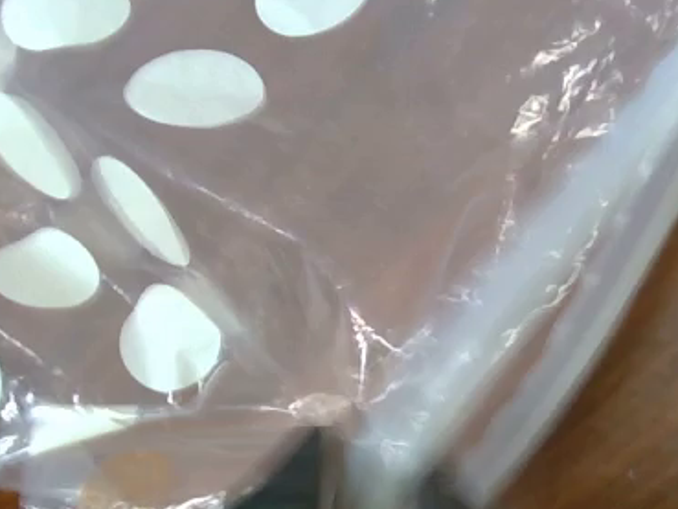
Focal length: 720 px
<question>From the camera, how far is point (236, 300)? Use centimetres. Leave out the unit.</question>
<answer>17.9</answer>
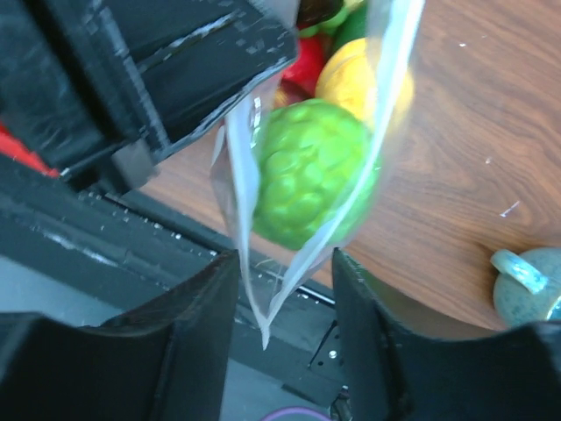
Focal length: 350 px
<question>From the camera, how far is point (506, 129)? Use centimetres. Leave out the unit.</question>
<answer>35.2</answer>
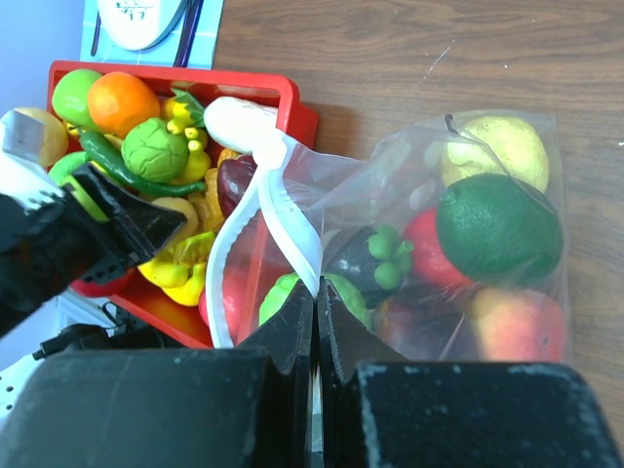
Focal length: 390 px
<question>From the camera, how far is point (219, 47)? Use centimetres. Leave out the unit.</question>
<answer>47.7</answer>
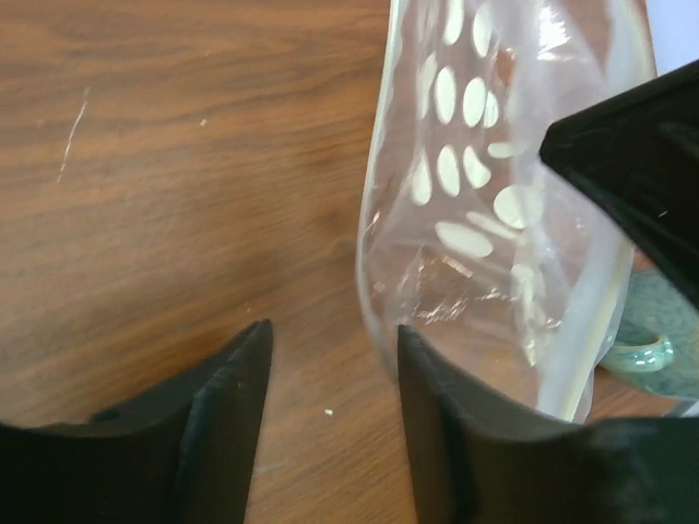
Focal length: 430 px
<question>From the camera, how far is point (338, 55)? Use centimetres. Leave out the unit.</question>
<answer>25.7</answer>
